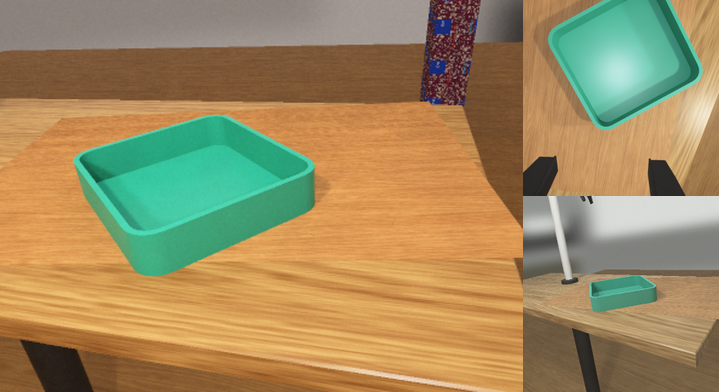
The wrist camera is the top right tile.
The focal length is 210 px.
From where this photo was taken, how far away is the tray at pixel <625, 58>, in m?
Around 0.407 metres.
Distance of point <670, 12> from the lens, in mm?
Around 364 millimetres.
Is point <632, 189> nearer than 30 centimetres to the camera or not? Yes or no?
No.
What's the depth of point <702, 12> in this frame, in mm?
Around 407 millimetres.
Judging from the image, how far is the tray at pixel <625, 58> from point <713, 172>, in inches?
Around 49.0 inches.
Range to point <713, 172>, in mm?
Around 1343 millimetres.
